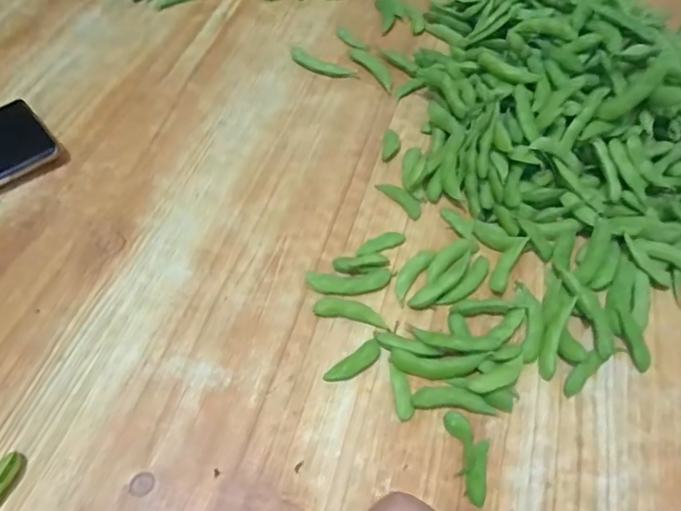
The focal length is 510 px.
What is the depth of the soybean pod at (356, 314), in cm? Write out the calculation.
Edge pixels: (313, 306), (384, 321)
Physical size ≈ 4.8 cm
Size in pixels = √((384 − 313)² + (321 − 306)²) = 73 px
Distance from the camera = focal length × physical size ÷ size in pixels = 510 × 4.8 ÷ 73 = 33.5 cm
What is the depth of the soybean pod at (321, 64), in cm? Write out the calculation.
Edge pixels: (291, 47), (354, 75)
Physical size ≈ 6.4 cm
Size in pixels = √((354 − 291)² + (75 − 47)²) = 69 px
Distance from the camera = focal length × physical size ÷ size in pixels = 510 × 6.4 ÷ 69 = 47.3 cm
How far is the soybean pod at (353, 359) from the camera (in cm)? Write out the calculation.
Edge pixels: (325, 381), (378, 343)
Physical size ≈ 4.0 cm
Size in pixels = √((378 − 325)² + (381 − 343)²) = 65 px
Distance from the camera = focal length × physical size ÷ size in pixels = 510 × 4.0 ÷ 65 = 31.4 cm
